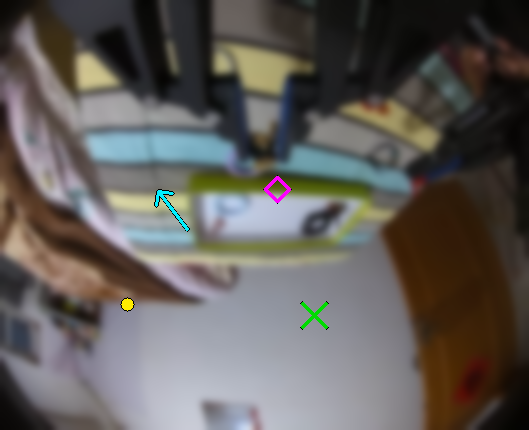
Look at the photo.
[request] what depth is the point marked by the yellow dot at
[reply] 1.456 meters.
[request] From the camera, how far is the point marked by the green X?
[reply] 1.150 meters.
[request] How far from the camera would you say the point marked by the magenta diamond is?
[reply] 0.260 meters.
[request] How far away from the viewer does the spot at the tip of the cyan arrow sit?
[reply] 0.262 meters.
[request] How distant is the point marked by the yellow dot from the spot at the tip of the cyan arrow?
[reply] 1.917 meters.
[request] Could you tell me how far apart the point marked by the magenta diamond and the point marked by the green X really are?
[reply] 1.178 meters.
